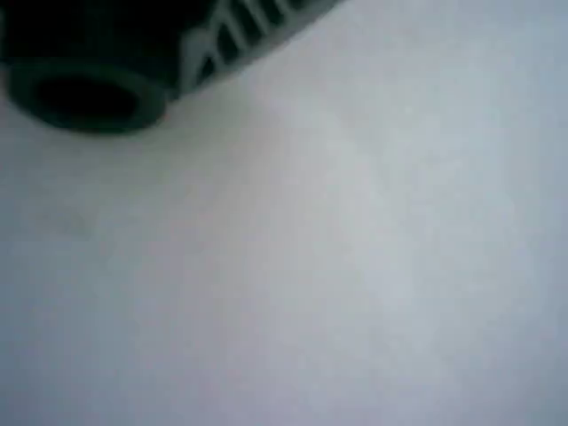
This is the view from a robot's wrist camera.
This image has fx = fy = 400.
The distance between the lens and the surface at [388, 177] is 122 millimeters.
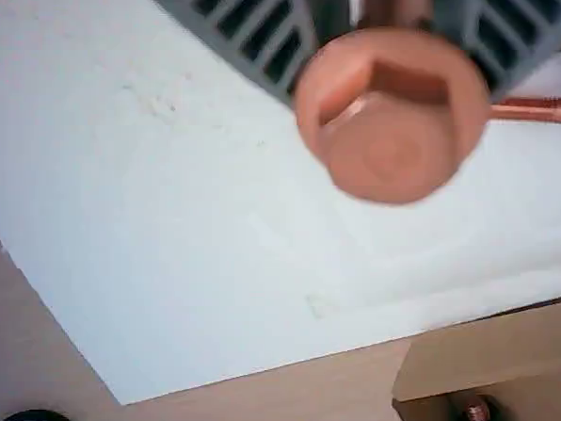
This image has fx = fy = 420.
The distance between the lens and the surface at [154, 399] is 277 millimeters.
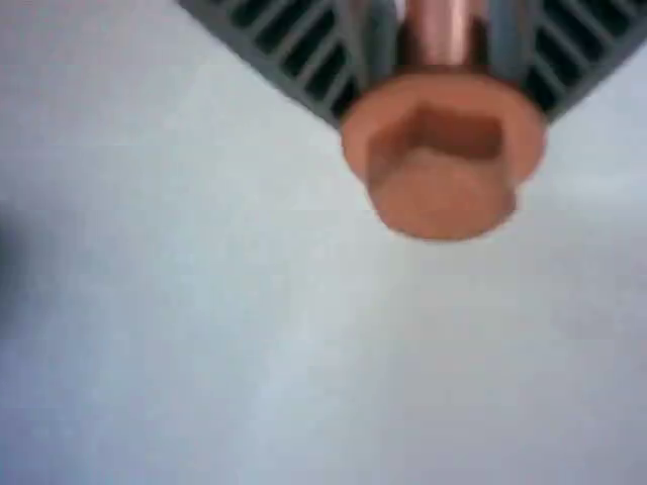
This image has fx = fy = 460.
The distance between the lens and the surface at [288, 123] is 123 millimeters.
